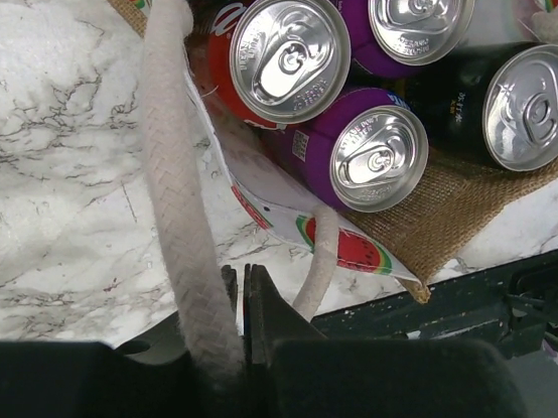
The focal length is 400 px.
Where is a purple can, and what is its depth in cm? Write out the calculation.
Location: (361, 155)
Endpoints: (305, 182), (419, 122)
Span in the image = √((419 - 305)² + (182 - 122)²) = 129 px
Real span ≈ 6.2 cm
Distance = focal length × real span / span in the image = 400 × 6.2 / 129 = 19.2 cm
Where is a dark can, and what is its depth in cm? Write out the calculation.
Location: (497, 107)
Endpoints: (485, 46), (485, 164)
Span in the image = 164 - 46 = 118 px
Real span ≈ 5.2 cm
Distance = focal length × real span / span in the image = 400 × 5.2 / 118 = 17.6 cm
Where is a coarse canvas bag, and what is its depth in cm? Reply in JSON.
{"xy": [408, 241], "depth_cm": 19.4}
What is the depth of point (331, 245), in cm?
16.3
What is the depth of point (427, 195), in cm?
19.8
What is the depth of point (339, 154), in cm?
18.7
